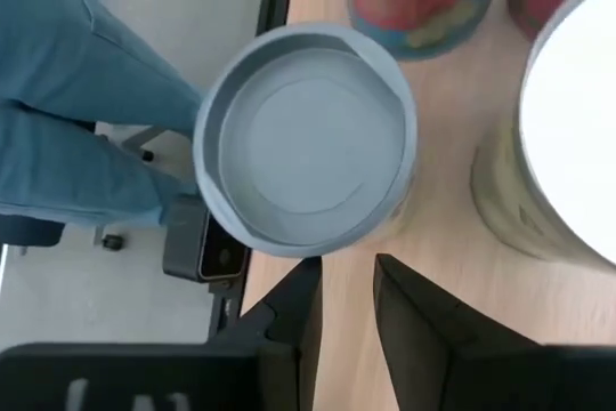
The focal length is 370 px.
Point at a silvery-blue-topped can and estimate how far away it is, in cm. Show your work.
Pixel: (308, 136)
Edges: (304, 24), (304, 257)
Apparent span = 257 - 24 = 233 px
Actual span ≈ 6.0 cm
Depth = focal length × actual span / apparent span = 370 × 6.0 / 233 = 9.5 cm
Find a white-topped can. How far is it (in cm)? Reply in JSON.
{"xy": [605, 136], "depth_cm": 6.9}
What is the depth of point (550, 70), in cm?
7.3
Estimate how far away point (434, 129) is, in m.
0.175
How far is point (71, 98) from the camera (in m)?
0.571
